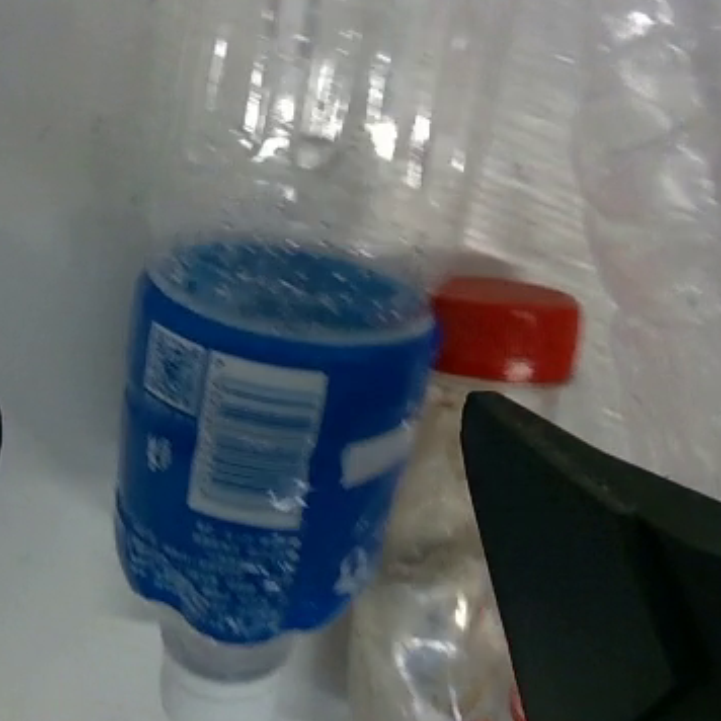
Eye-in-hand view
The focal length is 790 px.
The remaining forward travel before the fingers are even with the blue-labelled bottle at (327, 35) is 8.4 cm.
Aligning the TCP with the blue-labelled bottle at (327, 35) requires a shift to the right.
